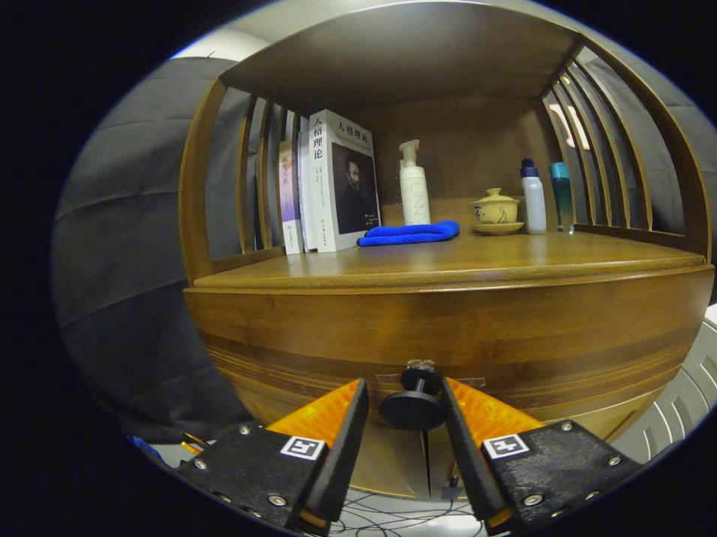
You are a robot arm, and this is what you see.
Between the surface at <286, 130> and the saucer seen at <497, 229>, the one closer to the camera is the saucer seen at <497, 229>.
Between the surface at <265, 301> and the countertop stand upright books seen at <336, 183>, the one closer to the camera is the surface at <265, 301>.
Between the surface at <526, 125> and the surface at <401, 344>, the one closer to the camera is the surface at <401, 344>.
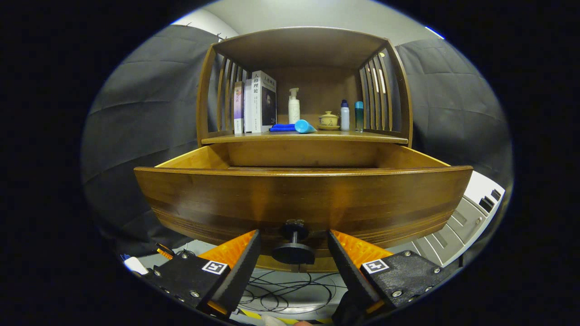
Between the surface at <196, 218> and the lidded tea bowl seen at <328, 120>, the one closer to the camera is the surface at <196, 218>.
Between the wooden drawer seen at <302, 199> and the surface at <231, 160>, the one closer to the camera is the wooden drawer seen at <302, 199>.
Between the white pump bottle seen at <294, 106> and the blue tube seen at <305, 127>, the one closer to the camera is the blue tube.
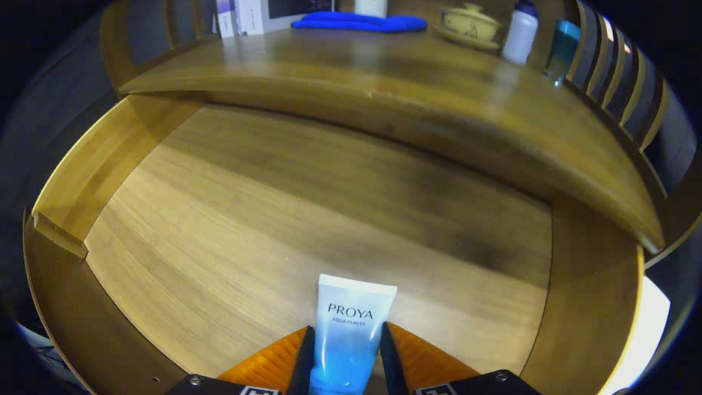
Between the surface at <355, 203> and the surface at <484, 141>, the one closer to the camera is the surface at <484, 141>.
Between the surface at <245, 392> and the surface at <475, 122>, the one closer to the camera is the surface at <245, 392>.
Between the surface at <190, 126> and the surface at <218, 367>, the one closer to the camera is the surface at <218, 367>.
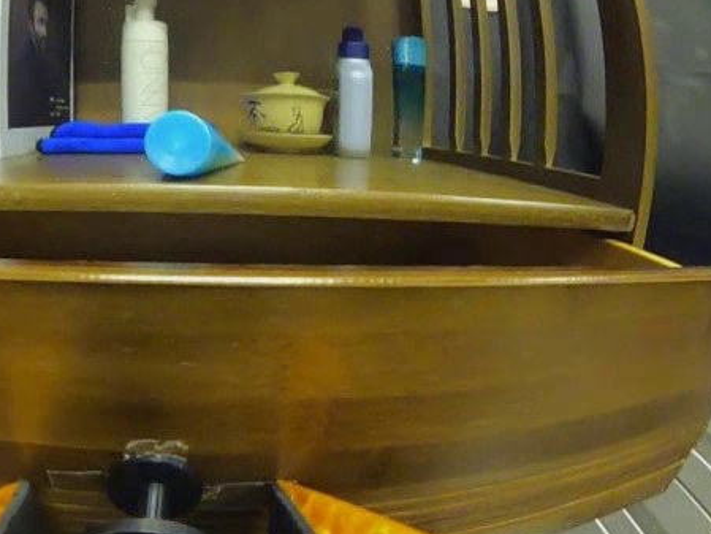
Between the drawer seen at <178, 377> and the counter seen at <11, 190>, the one closer to the camera is the drawer.
Between the surface at <407, 490> and the blue tube seen at <189, 144>, the one closer to the camera is the surface at <407, 490>.
Between the surface at <472, 217> and the surface at <252, 419>, the one closer to the camera is the surface at <252, 419>.
